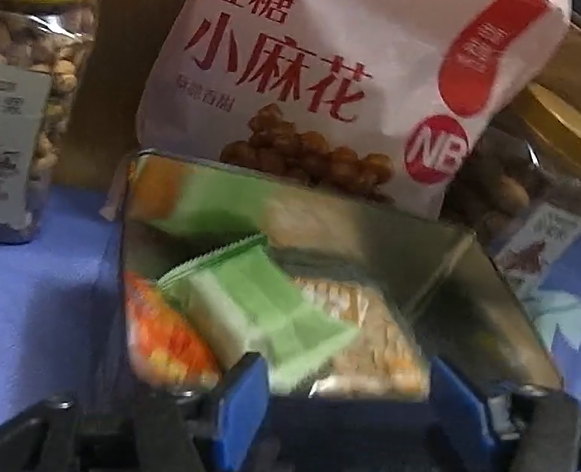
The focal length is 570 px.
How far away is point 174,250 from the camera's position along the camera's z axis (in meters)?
0.28

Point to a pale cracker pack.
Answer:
(365, 342)

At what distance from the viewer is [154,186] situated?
259 millimetres

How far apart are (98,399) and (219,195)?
113 mm

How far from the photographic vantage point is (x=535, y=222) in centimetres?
35.6

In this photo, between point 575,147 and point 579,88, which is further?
point 579,88

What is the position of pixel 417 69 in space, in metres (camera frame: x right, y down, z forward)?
(0.069, -0.092, 0.296)

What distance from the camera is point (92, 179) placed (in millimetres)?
343

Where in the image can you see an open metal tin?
[464,274]

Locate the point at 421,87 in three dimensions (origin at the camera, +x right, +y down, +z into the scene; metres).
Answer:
(0.072, -0.083, 0.300)

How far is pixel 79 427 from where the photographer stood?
0.299 ft

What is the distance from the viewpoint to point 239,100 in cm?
28.5

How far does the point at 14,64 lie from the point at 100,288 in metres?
0.11

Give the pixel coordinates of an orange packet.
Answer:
(163,342)

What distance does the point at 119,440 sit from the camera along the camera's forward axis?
92 mm

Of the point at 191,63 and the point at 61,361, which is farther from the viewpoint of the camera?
the point at 191,63

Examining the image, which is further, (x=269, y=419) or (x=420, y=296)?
(x=420, y=296)

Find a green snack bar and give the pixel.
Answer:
(261,311)

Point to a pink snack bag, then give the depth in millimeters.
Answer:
[343, 47], 273 millimeters

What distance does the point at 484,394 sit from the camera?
10.7 centimetres

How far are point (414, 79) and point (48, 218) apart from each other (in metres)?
0.22

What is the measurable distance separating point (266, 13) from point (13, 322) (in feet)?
0.63
